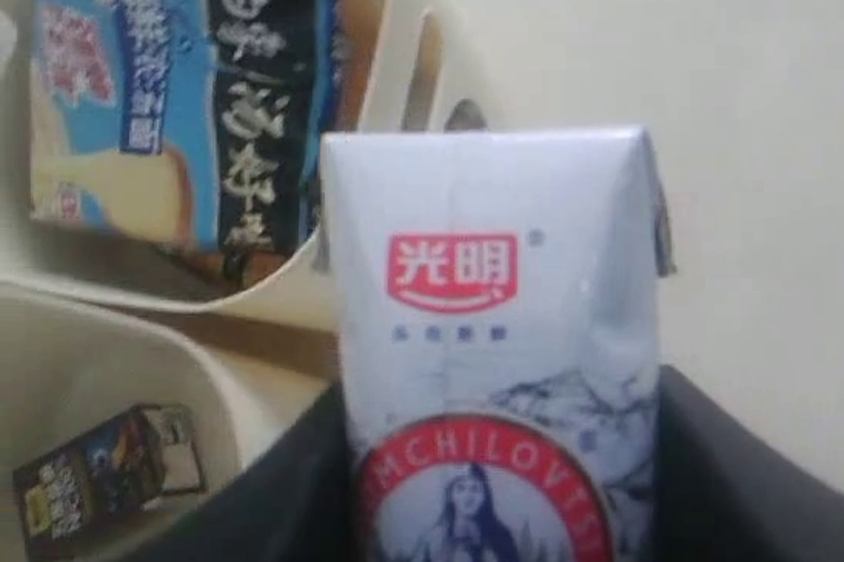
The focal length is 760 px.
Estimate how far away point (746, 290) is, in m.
0.33
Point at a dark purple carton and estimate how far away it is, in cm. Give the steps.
Location: (107, 479)
Edges: (82, 433), (128, 522)
Size in the image = √((128 - 82)² + (522 - 433)²) = 100 px
Actual size ≈ 5.2 cm
Distance from the camera = focal length × actual size / size in the image = 760 × 5.2 / 100 = 39.5 cm
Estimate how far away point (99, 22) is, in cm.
33.3
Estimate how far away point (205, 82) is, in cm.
33.4
